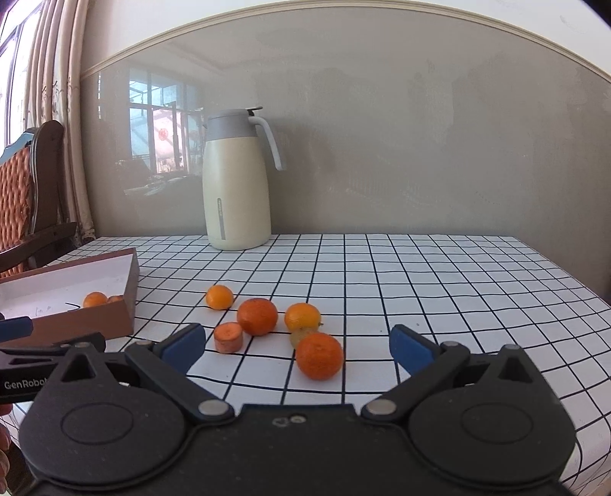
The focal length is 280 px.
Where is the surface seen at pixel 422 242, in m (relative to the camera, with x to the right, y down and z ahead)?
(0.250, -0.036, 0.541)

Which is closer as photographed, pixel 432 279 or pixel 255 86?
pixel 432 279

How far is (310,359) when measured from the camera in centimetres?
21.3

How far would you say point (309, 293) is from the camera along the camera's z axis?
0.372m

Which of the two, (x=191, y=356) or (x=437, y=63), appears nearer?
(x=191, y=356)

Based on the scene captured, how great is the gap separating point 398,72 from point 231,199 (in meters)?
0.450

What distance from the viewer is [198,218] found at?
2.237ft

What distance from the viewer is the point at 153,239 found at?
0.654 meters

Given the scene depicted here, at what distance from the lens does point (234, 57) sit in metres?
0.531

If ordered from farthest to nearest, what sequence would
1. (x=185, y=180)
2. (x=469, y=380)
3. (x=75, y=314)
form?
(x=185, y=180), (x=75, y=314), (x=469, y=380)

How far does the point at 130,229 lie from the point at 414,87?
826 millimetres

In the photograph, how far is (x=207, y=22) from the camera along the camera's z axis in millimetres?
500

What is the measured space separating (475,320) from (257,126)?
51.6 centimetres

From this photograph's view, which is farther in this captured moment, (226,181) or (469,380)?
(226,181)

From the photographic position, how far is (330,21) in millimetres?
470

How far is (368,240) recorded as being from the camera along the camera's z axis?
56.7 cm

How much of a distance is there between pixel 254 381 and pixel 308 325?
0.076 m

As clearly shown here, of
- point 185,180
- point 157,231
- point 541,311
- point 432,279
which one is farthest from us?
point 157,231

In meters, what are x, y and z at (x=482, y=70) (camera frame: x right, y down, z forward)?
(0.425, -0.439, 0.446)

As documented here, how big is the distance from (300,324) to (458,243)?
0.419 meters

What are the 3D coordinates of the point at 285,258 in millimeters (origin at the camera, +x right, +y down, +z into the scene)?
(-23, -3, 498)

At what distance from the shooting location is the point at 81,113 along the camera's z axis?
2.041 ft

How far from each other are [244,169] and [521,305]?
19.70 inches
